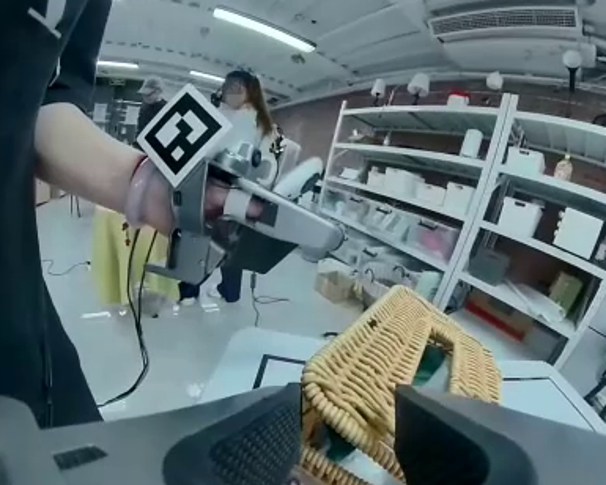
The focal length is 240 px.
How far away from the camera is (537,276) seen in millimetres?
1406

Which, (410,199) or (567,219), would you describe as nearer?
(567,219)

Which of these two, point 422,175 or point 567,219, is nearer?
point 567,219

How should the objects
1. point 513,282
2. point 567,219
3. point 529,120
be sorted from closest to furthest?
1. point 567,219
2. point 529,120
3. point 513,282

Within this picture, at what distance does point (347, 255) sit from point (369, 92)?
8.413ft

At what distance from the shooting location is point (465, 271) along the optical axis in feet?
5.01

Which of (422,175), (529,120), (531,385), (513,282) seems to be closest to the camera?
(531,385)

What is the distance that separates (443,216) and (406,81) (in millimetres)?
1963

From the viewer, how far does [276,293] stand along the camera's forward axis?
2.23 m

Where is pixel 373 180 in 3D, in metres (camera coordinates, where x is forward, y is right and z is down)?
(2.368, 0.716, -0.657)

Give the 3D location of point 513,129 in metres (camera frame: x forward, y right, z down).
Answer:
(1.368, 1.614, -0.965)

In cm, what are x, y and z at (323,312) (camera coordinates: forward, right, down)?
(202.3, 17.0, 61.5)

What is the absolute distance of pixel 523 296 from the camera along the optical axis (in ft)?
3.90

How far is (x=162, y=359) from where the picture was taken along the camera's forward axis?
1.40 m

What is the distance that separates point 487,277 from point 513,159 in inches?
34.25

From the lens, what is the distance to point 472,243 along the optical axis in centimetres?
147.5

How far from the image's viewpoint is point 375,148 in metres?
2.29

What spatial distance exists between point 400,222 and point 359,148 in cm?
101.3

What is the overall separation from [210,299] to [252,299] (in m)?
0.38

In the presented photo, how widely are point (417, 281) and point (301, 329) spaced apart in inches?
39.58

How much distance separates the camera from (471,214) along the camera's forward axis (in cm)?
145.7

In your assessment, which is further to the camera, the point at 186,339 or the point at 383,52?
the point at 383,52

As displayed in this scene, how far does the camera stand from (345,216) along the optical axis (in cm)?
272.1
